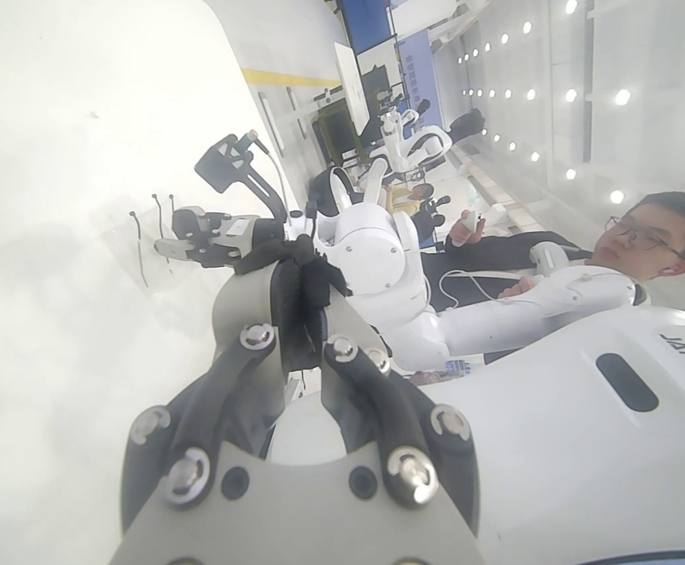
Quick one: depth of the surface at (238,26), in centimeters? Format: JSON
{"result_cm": 206.7}
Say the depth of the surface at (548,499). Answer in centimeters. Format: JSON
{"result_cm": 32.4}
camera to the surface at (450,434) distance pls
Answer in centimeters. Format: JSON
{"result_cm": 7.4}
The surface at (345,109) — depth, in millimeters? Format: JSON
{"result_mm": 2888}
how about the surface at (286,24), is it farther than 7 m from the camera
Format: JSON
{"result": false}
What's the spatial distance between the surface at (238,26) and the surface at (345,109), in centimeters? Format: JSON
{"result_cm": 116.1}
